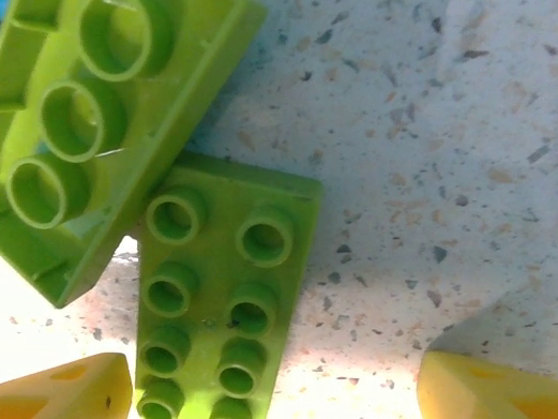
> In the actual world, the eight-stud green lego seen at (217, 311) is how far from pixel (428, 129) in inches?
approx. 2.1 in
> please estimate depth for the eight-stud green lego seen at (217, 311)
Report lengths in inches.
approx. 3.3 in
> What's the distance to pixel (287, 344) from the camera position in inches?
approx. 3.8 in
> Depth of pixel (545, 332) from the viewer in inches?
approx. 3.3 in
